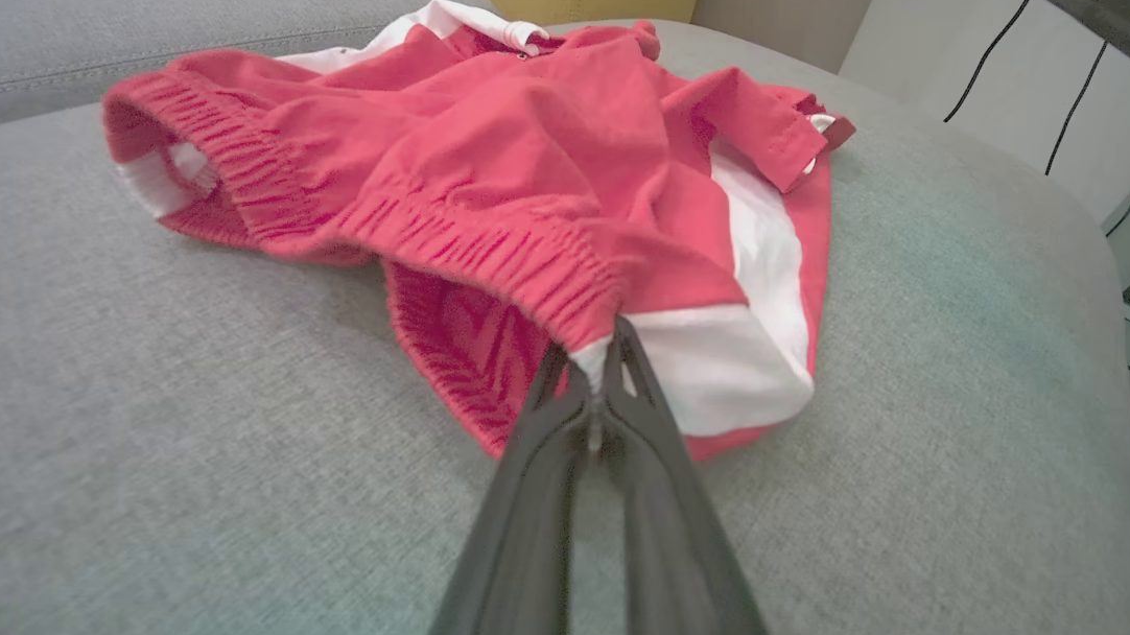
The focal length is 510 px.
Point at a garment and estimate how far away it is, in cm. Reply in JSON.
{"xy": [510, 163], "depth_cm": 13.5}
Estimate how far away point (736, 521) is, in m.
0.13
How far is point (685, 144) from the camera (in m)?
0.23
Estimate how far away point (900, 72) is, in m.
0.91
